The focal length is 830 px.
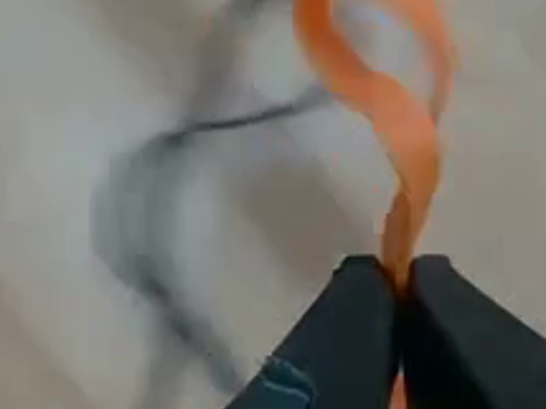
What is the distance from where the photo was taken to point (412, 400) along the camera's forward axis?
0.310 feet

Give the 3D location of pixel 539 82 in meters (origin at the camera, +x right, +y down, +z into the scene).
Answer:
(0.052, -0.024, 0.158)

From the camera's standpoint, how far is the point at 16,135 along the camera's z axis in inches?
7.23

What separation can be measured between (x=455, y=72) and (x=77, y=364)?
0.102 metres

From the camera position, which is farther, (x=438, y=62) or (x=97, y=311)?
(x=97, y=311)

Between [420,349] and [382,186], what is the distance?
0.081 metres

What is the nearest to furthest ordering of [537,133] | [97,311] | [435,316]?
[435,316] → [537,133] → [97,311]

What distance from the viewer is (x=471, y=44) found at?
0.160 meters

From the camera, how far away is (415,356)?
9.1 centimetres

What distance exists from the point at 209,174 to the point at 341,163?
0.028 m

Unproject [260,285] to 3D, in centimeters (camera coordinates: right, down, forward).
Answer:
(-0.2, 1.7, 17.5)

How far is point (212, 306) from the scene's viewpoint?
0.178 metres

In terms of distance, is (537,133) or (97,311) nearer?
(537,133)

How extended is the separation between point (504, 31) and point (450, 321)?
3.58 inches

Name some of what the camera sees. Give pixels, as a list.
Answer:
- orange rubber band (384, 87)

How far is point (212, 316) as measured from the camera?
0.584 ft

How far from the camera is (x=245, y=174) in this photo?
0.568ft

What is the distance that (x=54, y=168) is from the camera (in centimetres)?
18.2
